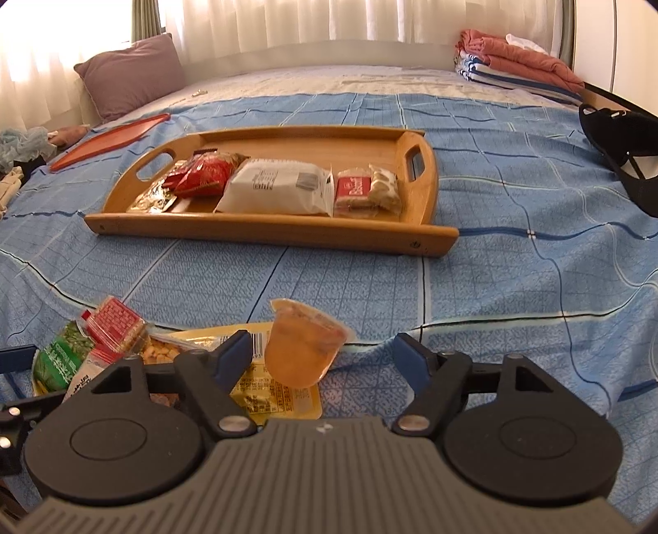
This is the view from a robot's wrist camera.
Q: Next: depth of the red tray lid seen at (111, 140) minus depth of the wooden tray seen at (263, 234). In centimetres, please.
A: 41.4 centimetres
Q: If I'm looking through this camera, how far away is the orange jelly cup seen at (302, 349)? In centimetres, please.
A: 13.1 centimetres
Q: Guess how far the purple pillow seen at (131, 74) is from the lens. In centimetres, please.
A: 106.3 centimetres
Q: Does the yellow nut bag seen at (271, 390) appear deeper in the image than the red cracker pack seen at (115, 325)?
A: No
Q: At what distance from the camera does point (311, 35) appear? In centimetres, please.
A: 125.6 centimetres
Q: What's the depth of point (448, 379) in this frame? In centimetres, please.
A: 7.5 centimetres
